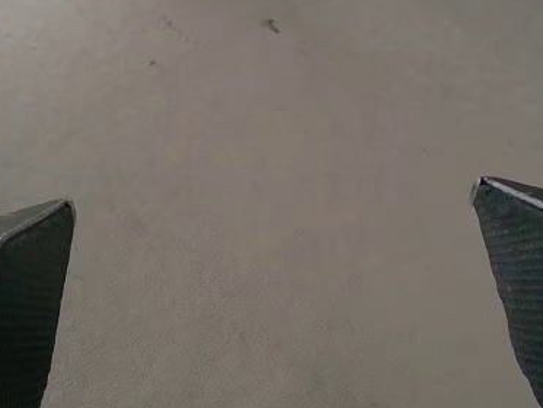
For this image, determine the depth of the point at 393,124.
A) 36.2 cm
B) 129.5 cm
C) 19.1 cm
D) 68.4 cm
C
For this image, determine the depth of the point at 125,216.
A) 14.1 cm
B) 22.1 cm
A
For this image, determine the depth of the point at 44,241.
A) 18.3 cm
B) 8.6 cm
B
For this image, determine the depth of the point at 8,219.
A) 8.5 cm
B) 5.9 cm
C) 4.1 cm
A
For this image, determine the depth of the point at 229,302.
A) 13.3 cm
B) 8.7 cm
A
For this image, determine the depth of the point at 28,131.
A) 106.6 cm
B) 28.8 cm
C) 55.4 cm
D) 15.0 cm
D
